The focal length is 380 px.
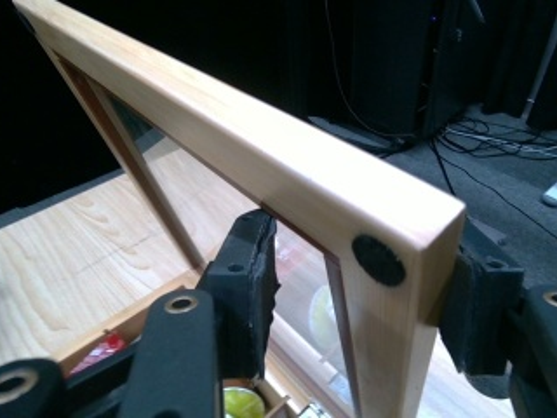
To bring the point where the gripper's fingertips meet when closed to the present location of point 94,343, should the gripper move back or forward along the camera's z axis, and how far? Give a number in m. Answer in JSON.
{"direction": "forward", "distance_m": 0.195}

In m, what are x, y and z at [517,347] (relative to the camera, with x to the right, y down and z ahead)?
(0.044, 0.025, 0.065)

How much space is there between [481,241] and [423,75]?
1.556m

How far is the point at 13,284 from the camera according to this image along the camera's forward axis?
45.9 cm

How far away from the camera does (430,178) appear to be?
154.4 cm

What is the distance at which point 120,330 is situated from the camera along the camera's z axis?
317mm

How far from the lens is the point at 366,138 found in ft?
5.653

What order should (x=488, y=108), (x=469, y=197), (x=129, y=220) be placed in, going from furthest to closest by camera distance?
1. (x=488, y=108)
2. (x=469, y=197)
3. (x=129, y=220)

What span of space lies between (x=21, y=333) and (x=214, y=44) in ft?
3.821

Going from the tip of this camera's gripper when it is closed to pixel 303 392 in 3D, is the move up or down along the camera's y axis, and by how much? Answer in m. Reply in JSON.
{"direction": "down", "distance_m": 0.120}

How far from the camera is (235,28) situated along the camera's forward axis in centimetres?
135.7

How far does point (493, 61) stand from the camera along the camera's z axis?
176.4 cm

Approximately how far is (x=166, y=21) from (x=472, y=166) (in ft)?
4.315

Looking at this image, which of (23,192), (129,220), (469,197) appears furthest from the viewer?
(469,197)

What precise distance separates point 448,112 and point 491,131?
28.5 cm

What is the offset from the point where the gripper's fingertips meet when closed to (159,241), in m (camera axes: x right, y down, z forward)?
(-0.167, 0.034, 0.378)

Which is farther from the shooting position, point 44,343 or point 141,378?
point 44,343

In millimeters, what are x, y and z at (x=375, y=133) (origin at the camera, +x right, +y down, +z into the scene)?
(437, -341, 1673)

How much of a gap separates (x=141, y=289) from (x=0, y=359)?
135 mm

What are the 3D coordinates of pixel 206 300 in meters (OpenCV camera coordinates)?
(-0.013, 0.016, 0.069)

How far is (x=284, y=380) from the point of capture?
268 mm

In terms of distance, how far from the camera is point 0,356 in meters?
0.389

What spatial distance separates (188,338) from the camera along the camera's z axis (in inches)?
2.36

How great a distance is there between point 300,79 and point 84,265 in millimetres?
1294

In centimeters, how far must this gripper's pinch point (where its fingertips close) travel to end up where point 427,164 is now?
165.3

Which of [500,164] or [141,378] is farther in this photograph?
[500,164]
